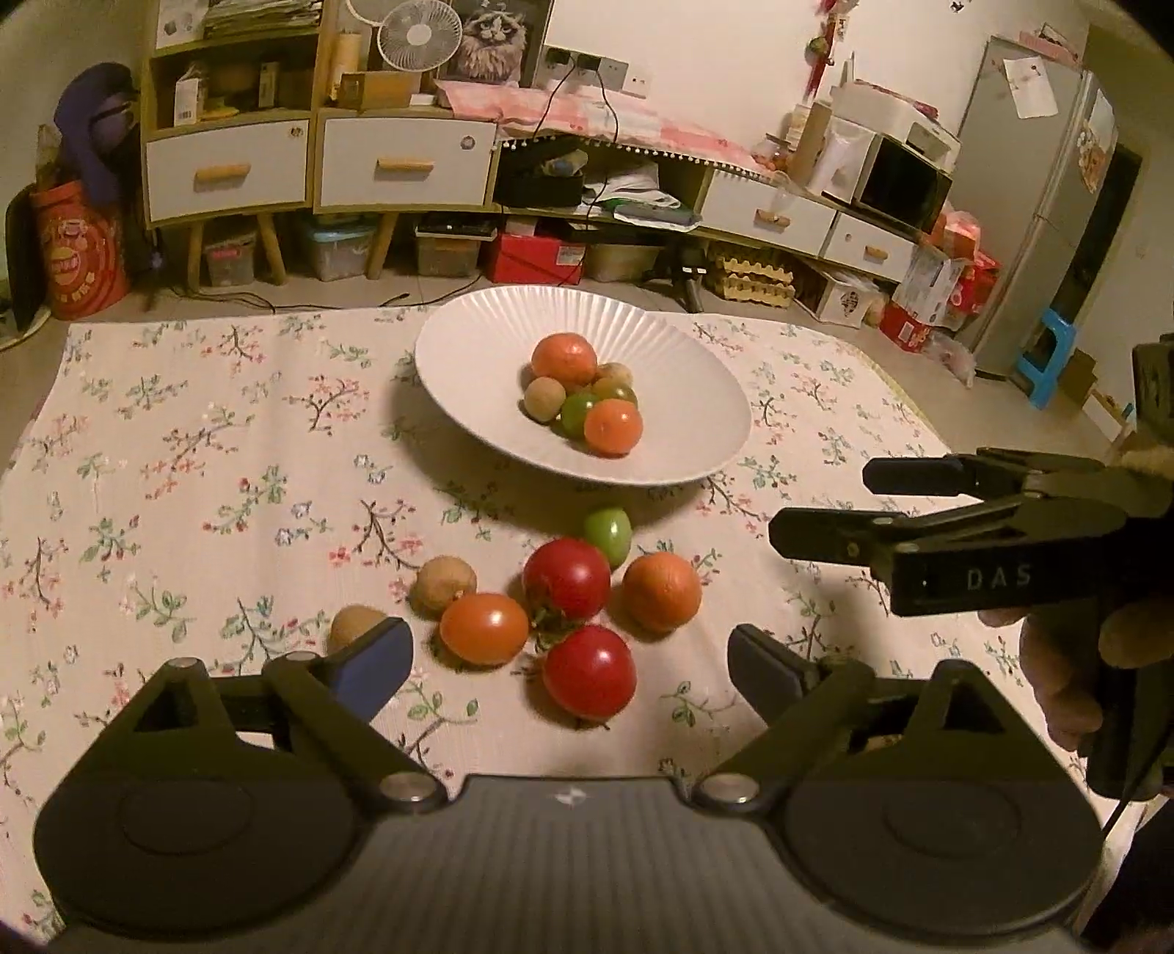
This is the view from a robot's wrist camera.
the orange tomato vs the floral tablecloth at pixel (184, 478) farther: the floral tablecloth
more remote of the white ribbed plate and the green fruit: the white ribbed plate
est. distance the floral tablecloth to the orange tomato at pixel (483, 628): 189 millimeters
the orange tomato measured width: 37 millimeters
